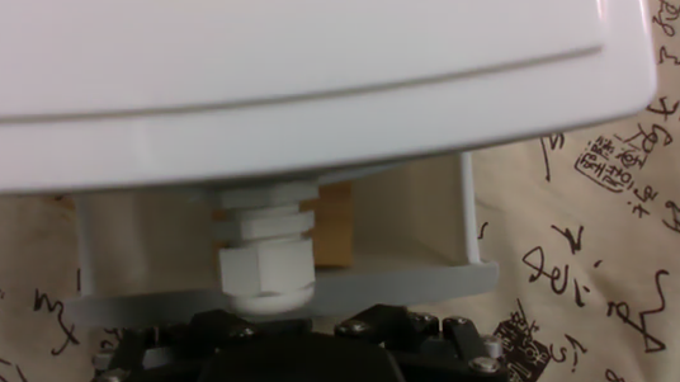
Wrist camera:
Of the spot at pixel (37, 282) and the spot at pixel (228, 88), the spot at pixel (37, 282) is lower.
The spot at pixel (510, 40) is 7.8 inches above the table.
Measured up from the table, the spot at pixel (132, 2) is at 7.8 inches.
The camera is 12.4 inches above the table.
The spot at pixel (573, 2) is 7.9 inches above the table.
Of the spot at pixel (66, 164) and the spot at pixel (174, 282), the spot at pixel (174, 282) is lower.
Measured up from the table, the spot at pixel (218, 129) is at 7.8 inches.
